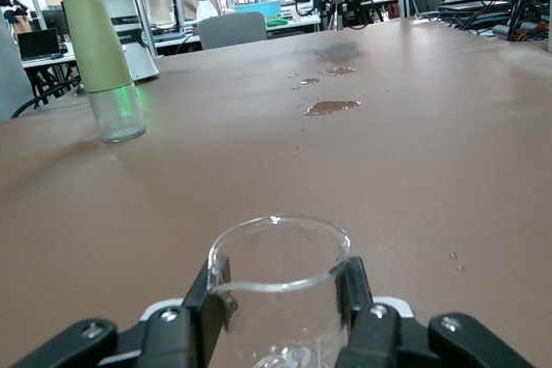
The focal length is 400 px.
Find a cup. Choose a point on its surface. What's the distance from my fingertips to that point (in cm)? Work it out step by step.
Where the fingertips would meet: at (285, 275), depth ≈ 16.4 cm
Cup: at (275, 266), depth ≈ 16.3 cm
Ahead = object depth - fingertip depth = 16.3 - 16.4 = -0.1 cm
Right of the fingertips ≈ -0.4 cm
Down from the fingertips ≈ -0.4 cm
Distance = sqrt(ahead^2 + right^2 + down^2) = sqrt((-0.1)^2 + (-0.4)^2 + (-0.4)^2) = 0.6 cm
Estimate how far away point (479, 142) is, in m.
0.434
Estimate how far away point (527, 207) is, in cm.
30.8
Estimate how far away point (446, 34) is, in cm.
119.3
